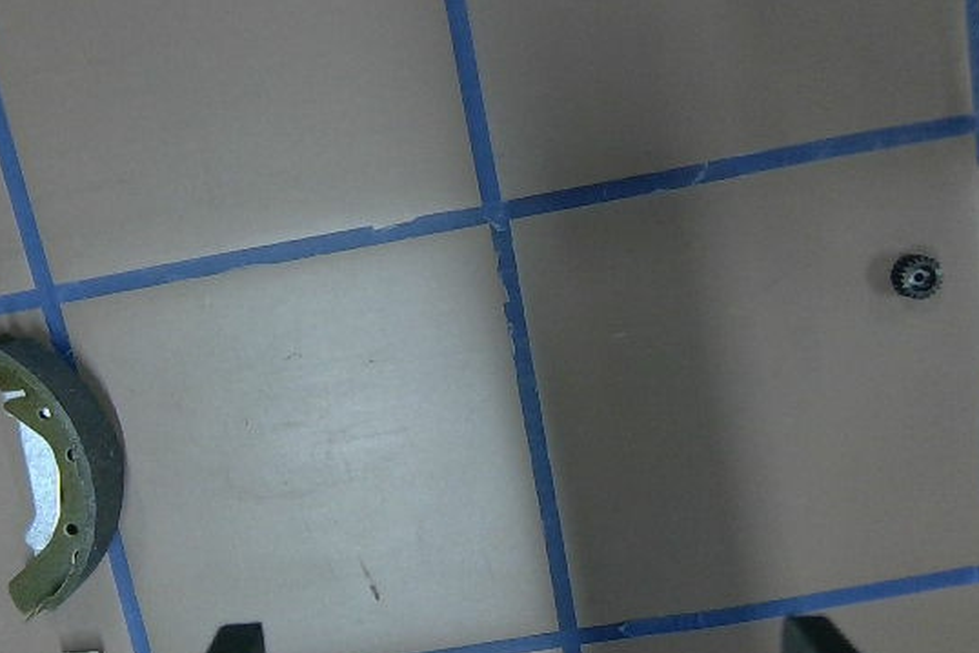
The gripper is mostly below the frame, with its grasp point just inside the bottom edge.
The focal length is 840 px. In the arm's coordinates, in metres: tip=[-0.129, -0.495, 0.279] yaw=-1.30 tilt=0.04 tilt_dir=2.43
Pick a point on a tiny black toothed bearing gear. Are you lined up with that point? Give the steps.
Tiny black toothed bearing gear: pixel (918, 277)
Spot straight below the gripper: (500, 368)
Offset right in the image ≈ 0.210 m
Offset up in the image ≈ 0.045 m
Image right, in the arm's axes = (cos(yaw), sin(yaw)) = (cos(-1.30), sin(-1.30)) = (0.267, -0.964)
Image up, in the arm's axes = (-sin(yaw), cos(yaw)) = (0.964, 0.267)
Move = offset right · image right + offset up · image up = 0.210 · (0.267, -0.964) + 0.045 · (0.964, 0.267) = (0.099, -0.190) m
Target = tip + move = (-0.129, -0.495) + (0.099, -0.190) = (-0.030, -0.685) m
Distance to move = √(0.099² + (-0.190)²) = 0.214 m
Lined up (within 0.02 m)? 0.214 ≥ 0.02, so no
